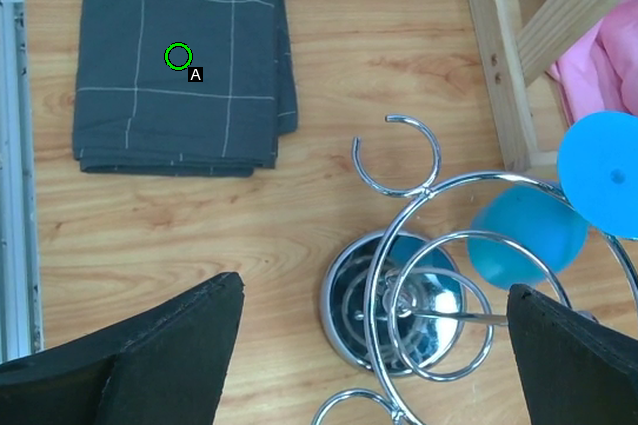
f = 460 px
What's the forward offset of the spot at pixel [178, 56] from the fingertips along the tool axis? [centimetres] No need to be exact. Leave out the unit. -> 33
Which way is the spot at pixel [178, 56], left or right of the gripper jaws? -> left
